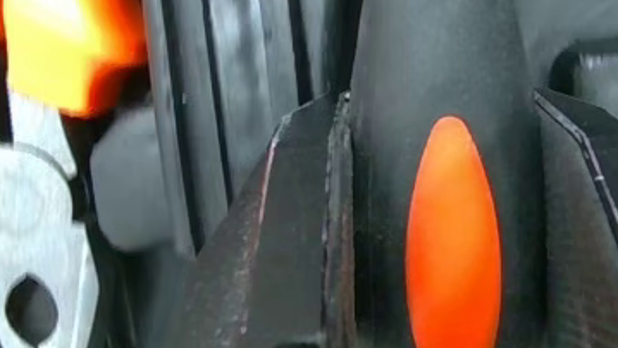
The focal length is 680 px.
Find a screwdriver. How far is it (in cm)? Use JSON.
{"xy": [444, 185], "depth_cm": 7.9}
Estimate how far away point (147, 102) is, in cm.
11.6
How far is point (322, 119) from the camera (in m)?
0.085
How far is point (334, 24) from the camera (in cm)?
10.1
